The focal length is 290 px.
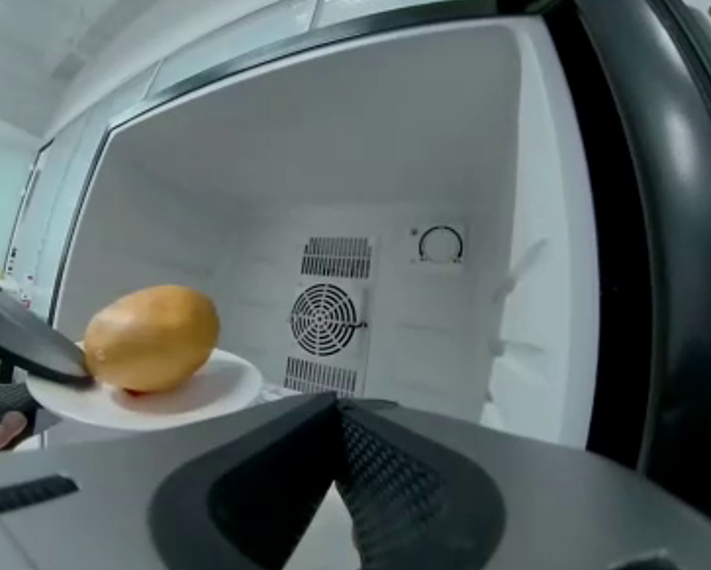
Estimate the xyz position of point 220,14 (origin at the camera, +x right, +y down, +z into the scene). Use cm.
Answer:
(-69.0, -139.5, 106.7)

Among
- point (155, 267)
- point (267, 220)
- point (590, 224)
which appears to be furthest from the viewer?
point (267, 220)

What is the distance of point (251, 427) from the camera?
8.0cm

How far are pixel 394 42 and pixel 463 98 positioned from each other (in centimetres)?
5.3

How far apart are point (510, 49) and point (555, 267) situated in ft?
0.359

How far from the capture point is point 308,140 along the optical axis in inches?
8.41

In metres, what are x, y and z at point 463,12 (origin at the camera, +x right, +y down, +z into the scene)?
(0.057, -0.134, 0.108)

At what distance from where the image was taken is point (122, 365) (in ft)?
0.456

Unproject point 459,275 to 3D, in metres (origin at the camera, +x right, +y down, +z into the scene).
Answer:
(0.103, -0.009, 0.287)

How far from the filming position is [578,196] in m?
0.083

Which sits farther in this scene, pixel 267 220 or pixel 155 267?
pixel 267 220

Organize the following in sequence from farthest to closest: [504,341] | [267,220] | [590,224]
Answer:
1. [267,220]
2. [504,341]
3. [590,224]

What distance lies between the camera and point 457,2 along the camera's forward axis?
0.360ft

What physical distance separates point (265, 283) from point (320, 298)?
86mm

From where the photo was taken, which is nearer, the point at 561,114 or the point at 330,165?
the point at 561,114

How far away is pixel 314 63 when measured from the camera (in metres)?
0.139

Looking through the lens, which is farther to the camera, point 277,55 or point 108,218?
point 108,218

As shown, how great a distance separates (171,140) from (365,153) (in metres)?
0.179

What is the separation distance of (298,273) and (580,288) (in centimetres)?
30.3

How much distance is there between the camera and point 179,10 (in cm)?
130.2

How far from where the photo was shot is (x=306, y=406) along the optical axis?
0.099m

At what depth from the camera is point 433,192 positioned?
274 millimetres

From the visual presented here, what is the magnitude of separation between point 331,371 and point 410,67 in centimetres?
28.5
